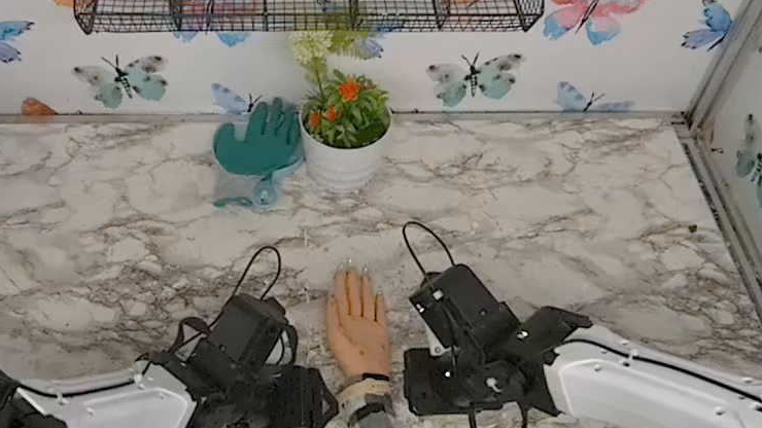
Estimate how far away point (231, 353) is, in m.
0.725
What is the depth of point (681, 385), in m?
0.535
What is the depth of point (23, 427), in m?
0.503
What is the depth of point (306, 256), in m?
1.069
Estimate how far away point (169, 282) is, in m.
1.046
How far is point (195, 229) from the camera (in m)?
1.104
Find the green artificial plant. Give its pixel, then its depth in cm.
(347, 111), 100.1 cm
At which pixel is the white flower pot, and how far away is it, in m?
(338, 170), 1.098 m
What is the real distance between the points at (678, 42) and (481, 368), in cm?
75.8
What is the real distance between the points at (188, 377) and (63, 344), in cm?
36.0
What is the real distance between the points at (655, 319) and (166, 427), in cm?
68.7
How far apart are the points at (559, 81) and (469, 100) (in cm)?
14.4
